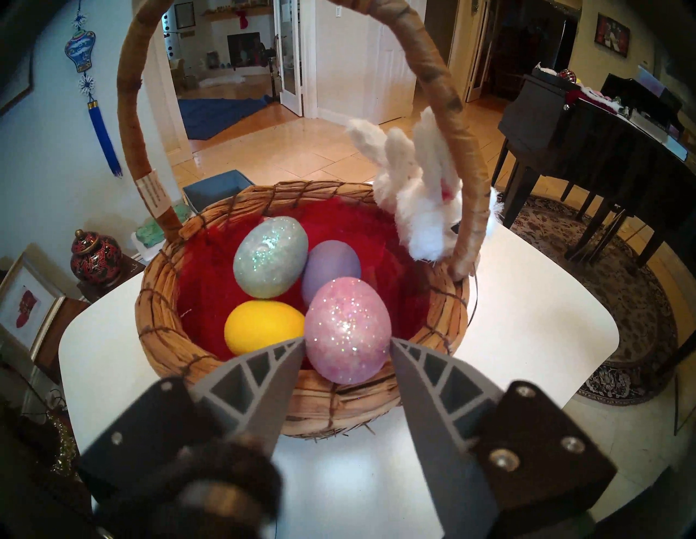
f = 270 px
Please report the distance between the lens and the yellow egg at column 264, row 326.
A) 2.6 inches B) 5.7 inches
Answer: B
The teal glitter egg at column 269, row 258 is how far from the camera?
A) 9.3 inches B) 5.8 inches
Answer: B
Camera-to-pink glitter egg at column 347, row 331 range?
A) 4.7 inches B) 8.0 inches
Answer: A
How far does the camera sit from the purple egg at column 332, row 263?
A) 14.0 inches B) 6.5 inches
Answer: B
Give me the depth of the brown wicker basket at column 162, row 301.
A) 2.0 inches B) 3.6 inches C) 1.2 inches D) 6.4 inches
Answer: D
Can you measure the purple egg at column 332, row 263 to the brown wicker basket at column 162, row 301?
A) 3.1 inches B) 4.5 inches C) 2.2 inches
Answer: B
Give me the range from the camera to the point at column 314, row 160.
A) 44.8 inches B) 189.9 inches C) 21.8 inches D) 92.2 inches
Answer: D
